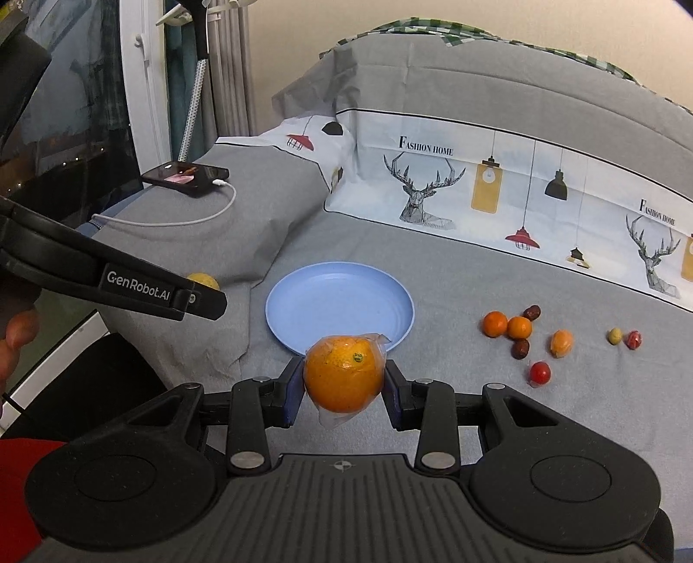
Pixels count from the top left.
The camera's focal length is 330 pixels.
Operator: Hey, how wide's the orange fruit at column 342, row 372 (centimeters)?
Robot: Around 3.1 centimeters across.
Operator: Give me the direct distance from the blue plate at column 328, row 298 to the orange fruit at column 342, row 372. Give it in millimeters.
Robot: They're about 346 millimeters apart.
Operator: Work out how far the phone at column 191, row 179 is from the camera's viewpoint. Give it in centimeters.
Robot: Its depth is about 42.0 centimeters.
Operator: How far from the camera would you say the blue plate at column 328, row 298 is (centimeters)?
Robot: Its depth is about 46.3 centimeters.
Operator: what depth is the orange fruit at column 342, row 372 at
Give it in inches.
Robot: Maybe 4.7 inches.
